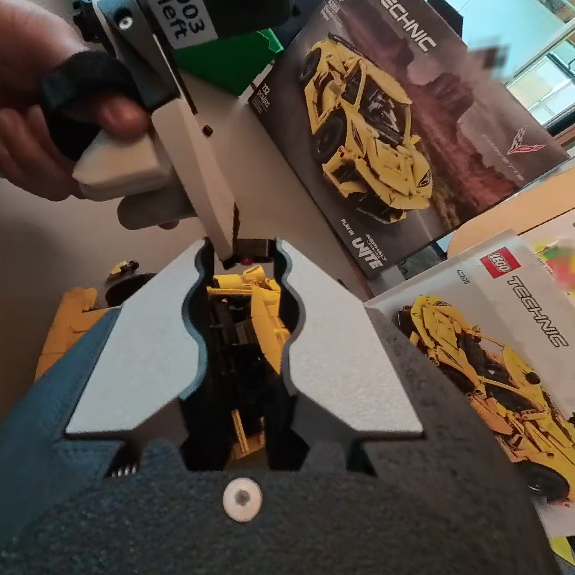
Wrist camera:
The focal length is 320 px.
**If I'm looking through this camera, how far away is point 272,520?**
0.049 metres.

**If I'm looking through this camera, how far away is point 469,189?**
0.437 metres.

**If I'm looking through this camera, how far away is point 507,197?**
0.423 metres.

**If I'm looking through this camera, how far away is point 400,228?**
0.484 metres.

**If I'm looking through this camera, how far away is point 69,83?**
0.116 metres.

